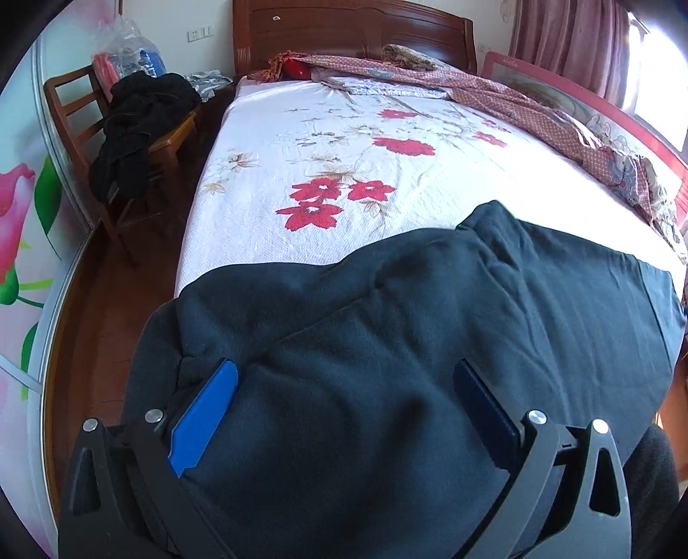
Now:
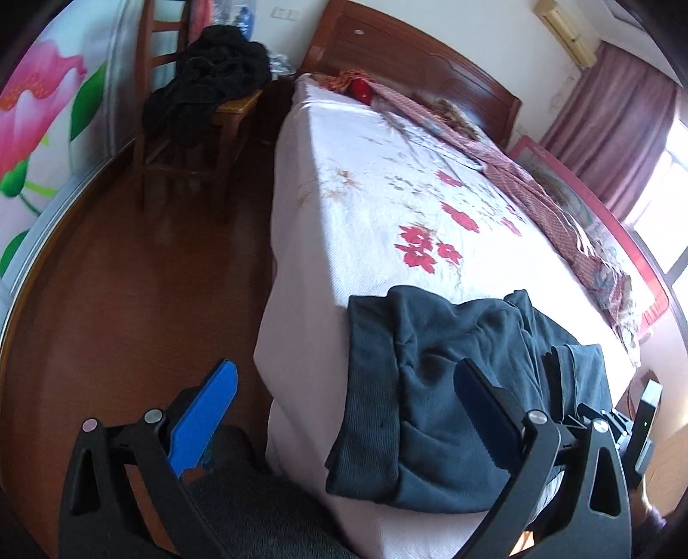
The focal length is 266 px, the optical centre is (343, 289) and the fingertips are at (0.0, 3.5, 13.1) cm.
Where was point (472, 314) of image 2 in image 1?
[356, 270]
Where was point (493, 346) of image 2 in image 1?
[406, 311]
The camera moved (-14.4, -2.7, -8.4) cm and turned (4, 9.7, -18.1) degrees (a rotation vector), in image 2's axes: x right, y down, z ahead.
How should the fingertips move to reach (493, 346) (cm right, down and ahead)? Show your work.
Match in image 1: (406, 311)
Lens distortion: too large to triangulate
Estimated depth ~ 22.5 cm
Right of the camera ~ 14.6 cm
Down from the camera ~ 5.6 cm
From the fingertips = (right, down, depth) - fingertips = (14.6, 5.6, 22.5) - (0.0, 3.5, 13.1) = (14.6, 2.1, 9.4) cm
Would closing now pinch that exact spot? no
